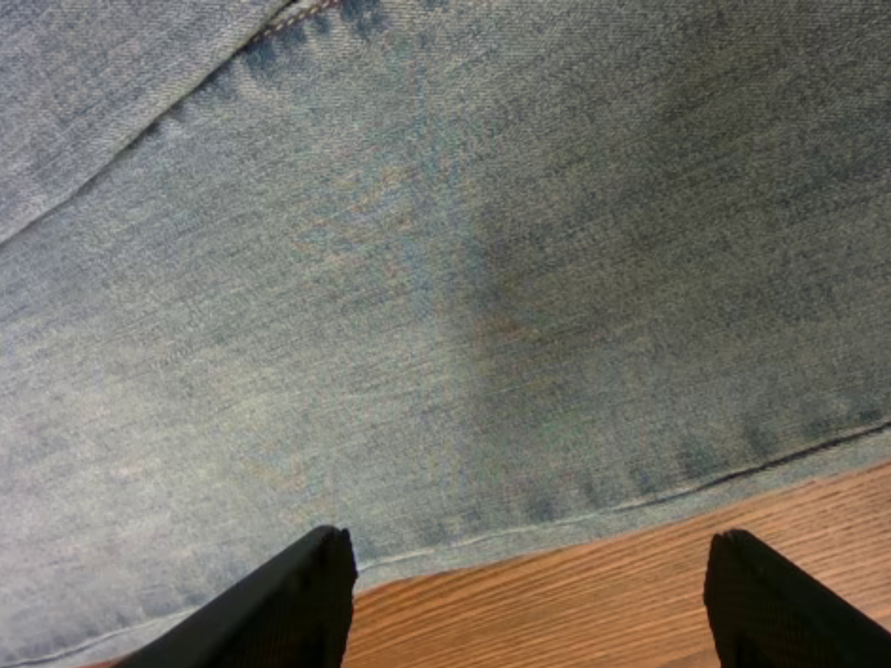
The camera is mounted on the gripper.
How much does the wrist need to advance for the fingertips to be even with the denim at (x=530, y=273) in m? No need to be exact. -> 0.07 m
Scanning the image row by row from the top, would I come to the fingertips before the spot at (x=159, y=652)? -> yes
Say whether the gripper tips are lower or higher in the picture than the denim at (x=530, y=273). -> lower
